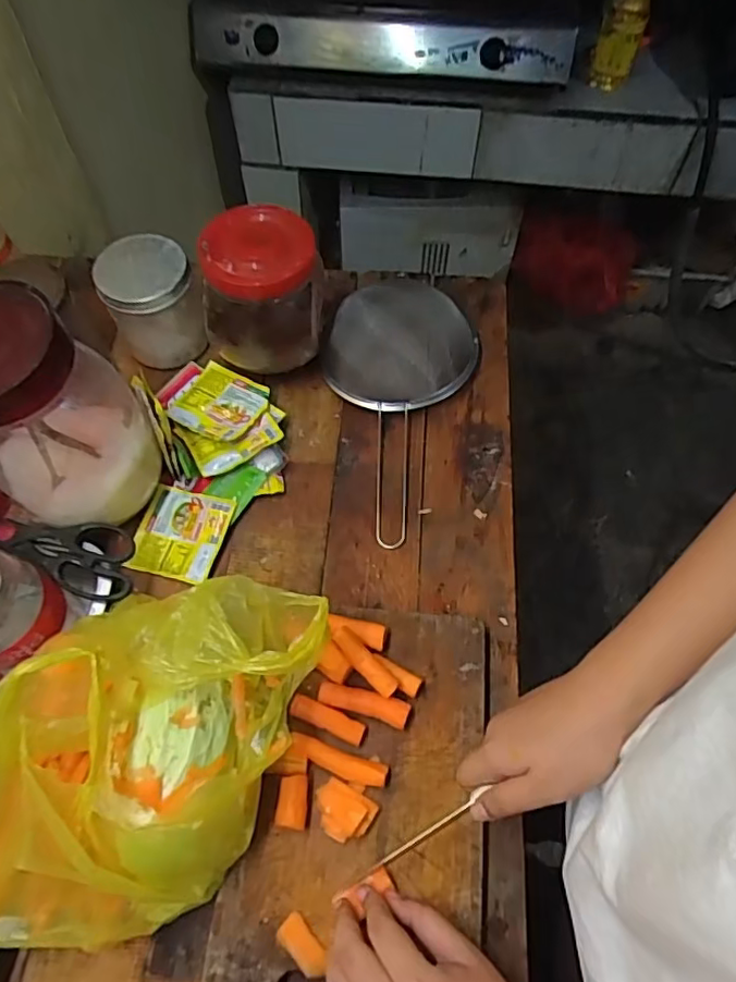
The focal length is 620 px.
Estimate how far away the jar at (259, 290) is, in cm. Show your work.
Edge pixels: (259, 205), (259, 375)
Actual size ≈ 16.3 cm
Size in pixels = 375 - 205 = 170 px
Distance = focal length * actual size / size in pixels = 620 * 16.3 / 170 = 59.4 cm
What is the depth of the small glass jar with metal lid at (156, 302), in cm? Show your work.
Edge pixels: (121, 237), (189, 362)
Actual size ≈ 14.3 cm
Size in pixels = sqrt((189 - 121)^2 + (362 - 237)^2) = 142 px
Distance = focal length * actual size / size in pixels = 620 * 14.3 / 142 = 62.4 cm
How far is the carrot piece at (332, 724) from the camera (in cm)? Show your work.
Edge pixels: (291, 701), (364, 737)
Actual size ≈ 6.2 cm
Size in pixels = sqrt((364 - 291)^2 + (737 - 701)^2) = 81 px
Distance = focal length * actual size / size in pixels = 620 * 6.2 / 81 = 47.5 cm
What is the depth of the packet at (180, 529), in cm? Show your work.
Edge pixels: (193, 493), (168, 579)
Actual size ≈ 8.2 cm
Size in pixels = sqrt((193 - 168)^2 + (579 - 493)^2) = 90 px
Distance = focal length * actual size / size in pixels = 620 * 8.2 / 90 = 56.5 cm
